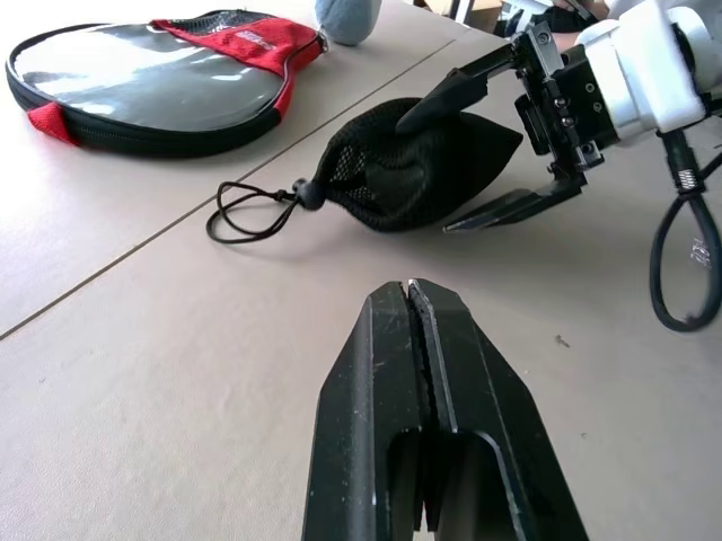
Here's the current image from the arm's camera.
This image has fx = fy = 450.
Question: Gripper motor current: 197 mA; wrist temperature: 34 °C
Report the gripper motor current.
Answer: It's 197 mA.

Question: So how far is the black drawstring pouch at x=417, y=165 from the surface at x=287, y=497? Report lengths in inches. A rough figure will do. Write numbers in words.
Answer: Six inches

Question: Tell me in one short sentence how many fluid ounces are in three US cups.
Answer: Three US cups hold 24 US fluid ounces.

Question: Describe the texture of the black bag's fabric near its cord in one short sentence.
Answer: It is a mesh with many small holes.

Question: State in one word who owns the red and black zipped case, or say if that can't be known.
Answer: Unknown

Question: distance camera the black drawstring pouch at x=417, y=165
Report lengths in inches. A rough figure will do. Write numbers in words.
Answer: Nine inches

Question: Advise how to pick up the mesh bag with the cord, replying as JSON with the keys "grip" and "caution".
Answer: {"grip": "Close the jaws gently around the fabric body", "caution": "Keep the loose cord loop from snagging on the gripper"}

